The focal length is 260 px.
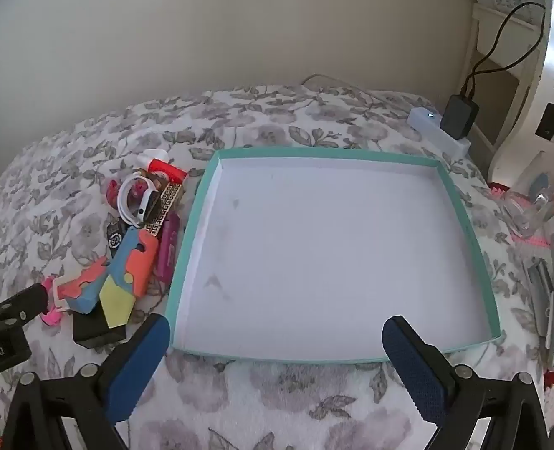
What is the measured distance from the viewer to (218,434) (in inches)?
5.90

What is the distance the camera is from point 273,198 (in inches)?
11.40

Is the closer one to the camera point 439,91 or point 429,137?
point 429,137

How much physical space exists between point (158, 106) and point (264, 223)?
0.42 meters

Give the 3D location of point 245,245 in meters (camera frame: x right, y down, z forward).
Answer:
(-0.031, 0.021, 0.255)

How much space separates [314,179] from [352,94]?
28.2cm

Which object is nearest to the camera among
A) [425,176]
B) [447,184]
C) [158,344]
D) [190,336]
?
[158,344]

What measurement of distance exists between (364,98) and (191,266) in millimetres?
442

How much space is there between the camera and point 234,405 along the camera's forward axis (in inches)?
6.52

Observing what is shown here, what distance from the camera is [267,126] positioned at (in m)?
0.38

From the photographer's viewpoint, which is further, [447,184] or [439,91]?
[439,91]

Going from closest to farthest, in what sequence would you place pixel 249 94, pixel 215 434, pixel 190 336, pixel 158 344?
pixel 158 344 → pixel 215 434 → pixel 190 336 → pixel 249 94

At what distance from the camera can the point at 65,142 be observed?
0.47 metres

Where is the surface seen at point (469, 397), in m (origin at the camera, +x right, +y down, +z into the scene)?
(0.057, 0.049, 0.046)

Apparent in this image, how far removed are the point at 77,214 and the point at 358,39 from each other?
0.62 meters

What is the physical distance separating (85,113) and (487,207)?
0.94m

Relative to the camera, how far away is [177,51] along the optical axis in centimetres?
45.1

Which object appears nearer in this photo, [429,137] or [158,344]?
[158,344]

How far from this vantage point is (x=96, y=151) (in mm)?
409

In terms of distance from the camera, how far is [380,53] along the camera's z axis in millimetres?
437

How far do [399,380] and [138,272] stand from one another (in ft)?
0.84

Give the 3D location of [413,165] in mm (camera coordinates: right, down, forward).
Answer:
(178, -80, 298)

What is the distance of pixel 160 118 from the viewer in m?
0.45
